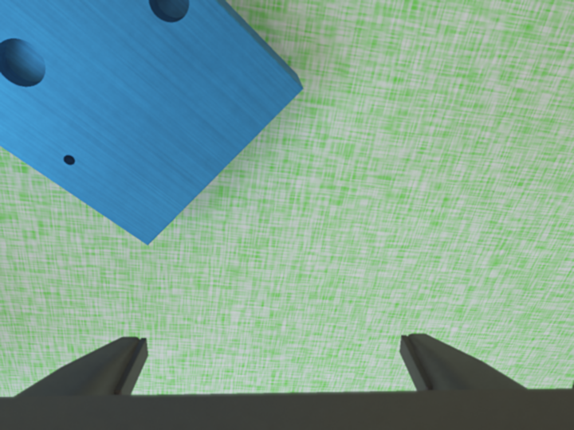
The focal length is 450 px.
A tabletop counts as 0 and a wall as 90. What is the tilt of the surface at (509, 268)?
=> 0°
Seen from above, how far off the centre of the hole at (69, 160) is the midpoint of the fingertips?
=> 9cm
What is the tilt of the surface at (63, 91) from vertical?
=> 90°
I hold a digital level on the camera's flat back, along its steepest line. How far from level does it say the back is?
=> 30°
